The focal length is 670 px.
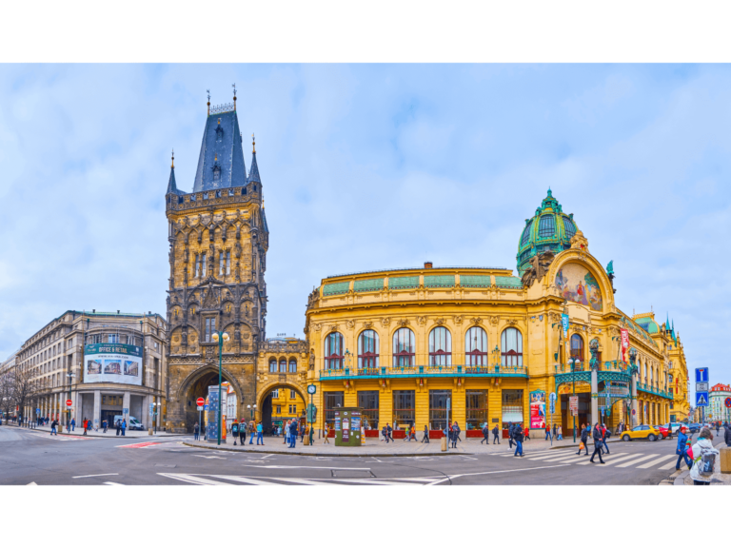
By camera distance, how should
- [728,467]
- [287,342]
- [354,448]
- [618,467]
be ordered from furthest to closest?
[287,342] > [354,448] > [618,467] > [728,467]

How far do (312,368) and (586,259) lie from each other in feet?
78.7

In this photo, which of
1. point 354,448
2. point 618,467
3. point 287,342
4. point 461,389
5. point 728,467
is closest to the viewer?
point 728,467

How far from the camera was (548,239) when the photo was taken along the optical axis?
2391 inches

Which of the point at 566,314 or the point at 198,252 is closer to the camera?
the point at 566,314

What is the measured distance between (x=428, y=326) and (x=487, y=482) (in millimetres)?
33119

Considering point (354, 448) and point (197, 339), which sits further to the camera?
point (197, 339)

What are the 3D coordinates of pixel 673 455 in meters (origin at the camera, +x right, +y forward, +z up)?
(13.50, 28.85, -7.95)

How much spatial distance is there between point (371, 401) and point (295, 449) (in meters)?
17.7

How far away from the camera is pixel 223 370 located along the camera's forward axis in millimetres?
72897

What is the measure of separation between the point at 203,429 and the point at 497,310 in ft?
125

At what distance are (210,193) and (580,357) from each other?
45782mm

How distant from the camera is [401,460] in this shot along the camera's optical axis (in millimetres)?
27150

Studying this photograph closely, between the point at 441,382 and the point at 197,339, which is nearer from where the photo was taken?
the point at 441,382

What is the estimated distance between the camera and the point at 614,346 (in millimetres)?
56188

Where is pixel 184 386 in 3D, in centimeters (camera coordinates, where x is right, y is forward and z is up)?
(-1949, 7321, -1214)

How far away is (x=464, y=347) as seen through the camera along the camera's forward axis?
166 ft

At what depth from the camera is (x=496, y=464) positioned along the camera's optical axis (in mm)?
24540

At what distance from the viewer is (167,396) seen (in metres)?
73.9

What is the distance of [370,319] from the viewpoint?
52.3 meters

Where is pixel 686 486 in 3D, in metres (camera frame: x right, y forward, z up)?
(7.90, 16.16, -5.23)

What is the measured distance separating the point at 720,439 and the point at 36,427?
219 ft

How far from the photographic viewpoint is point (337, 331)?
176 feet
